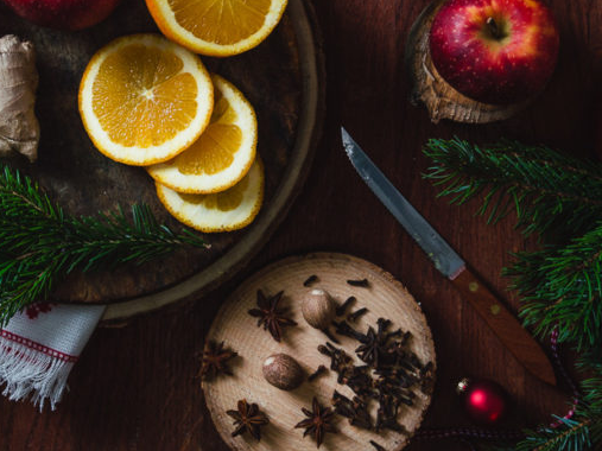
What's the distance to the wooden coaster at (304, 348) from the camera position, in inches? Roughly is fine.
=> Looks like 21 in.
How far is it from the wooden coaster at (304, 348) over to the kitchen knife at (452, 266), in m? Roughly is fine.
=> Just about 0.09 m.
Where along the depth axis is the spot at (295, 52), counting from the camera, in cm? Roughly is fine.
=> Estimated at 51 cm.
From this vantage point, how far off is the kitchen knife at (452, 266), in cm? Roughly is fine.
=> Approximately 53 cm.
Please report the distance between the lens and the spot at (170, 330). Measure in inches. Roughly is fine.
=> Maybe 21 in.
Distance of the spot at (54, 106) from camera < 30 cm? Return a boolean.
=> false
